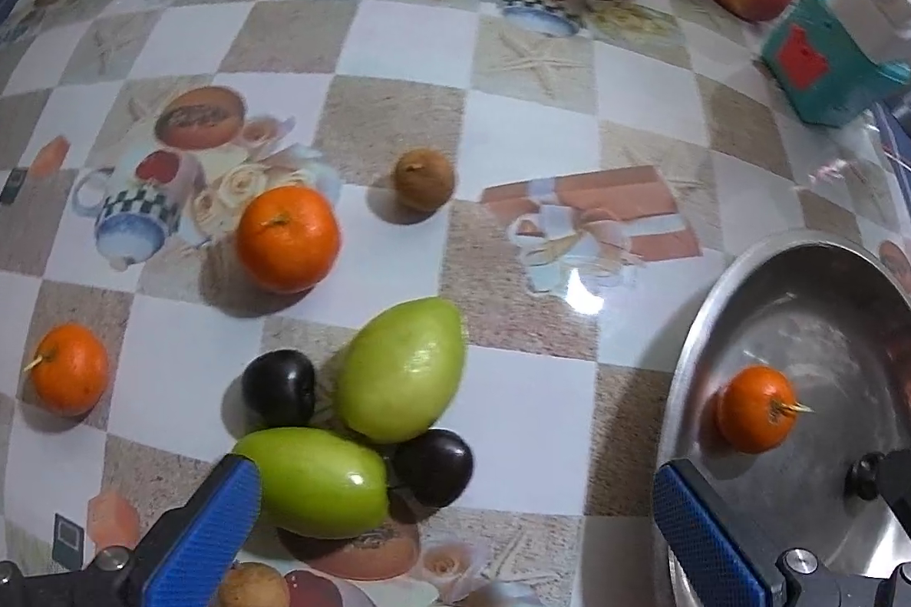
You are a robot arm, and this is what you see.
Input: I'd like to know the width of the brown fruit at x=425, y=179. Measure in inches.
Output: 1.0 in
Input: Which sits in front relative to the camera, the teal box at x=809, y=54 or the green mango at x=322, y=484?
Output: the green mango
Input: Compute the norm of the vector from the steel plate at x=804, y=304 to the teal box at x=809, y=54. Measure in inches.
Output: 6.9 in
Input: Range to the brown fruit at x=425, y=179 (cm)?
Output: 17.3 cm
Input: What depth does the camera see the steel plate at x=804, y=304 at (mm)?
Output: 194 mm
